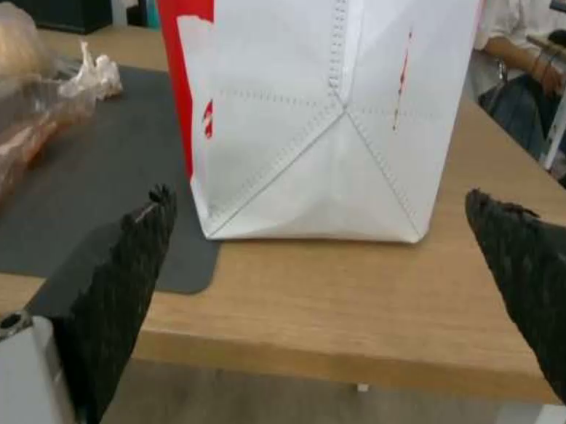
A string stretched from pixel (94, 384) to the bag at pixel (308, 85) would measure 21 centimetres.
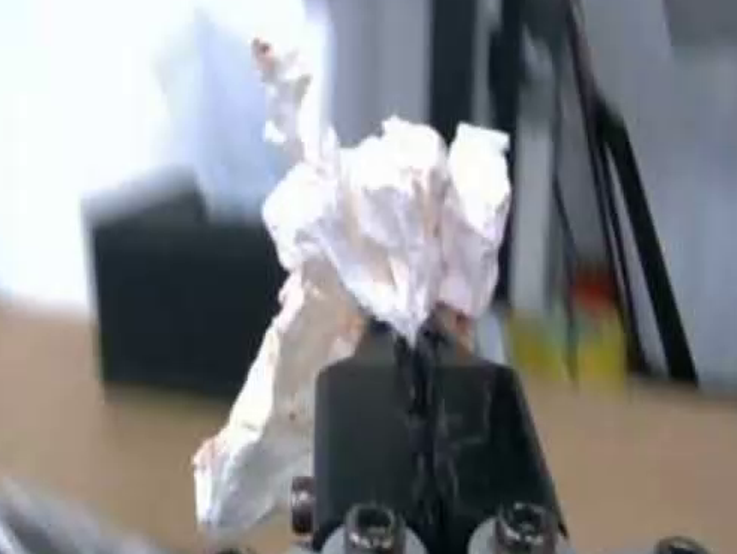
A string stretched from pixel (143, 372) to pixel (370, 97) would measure 29 centimetres.
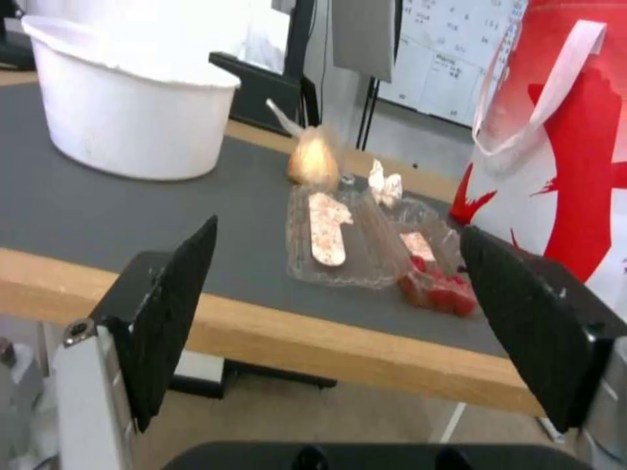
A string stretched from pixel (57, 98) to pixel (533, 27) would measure 53 centimetres.
